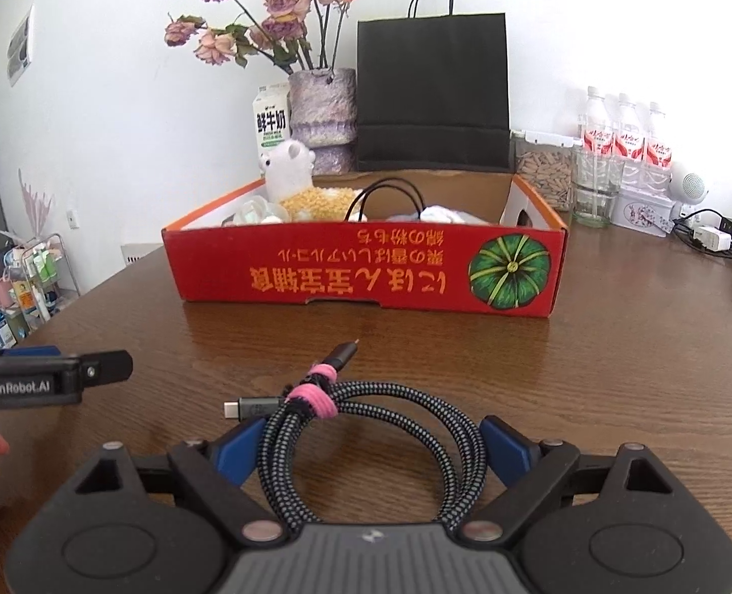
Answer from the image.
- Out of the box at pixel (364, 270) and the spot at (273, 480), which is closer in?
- It's the spot at (273, 480).
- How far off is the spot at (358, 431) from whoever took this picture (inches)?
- 7.1 inches.
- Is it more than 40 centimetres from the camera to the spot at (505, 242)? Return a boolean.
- False
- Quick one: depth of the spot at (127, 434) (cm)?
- Close to 18.0 centimetres.
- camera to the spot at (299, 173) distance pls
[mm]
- The camera is 408 millimetres from the spot at (299, 173).
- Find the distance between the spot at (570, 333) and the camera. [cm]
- It's about 24.4 centimetres away.
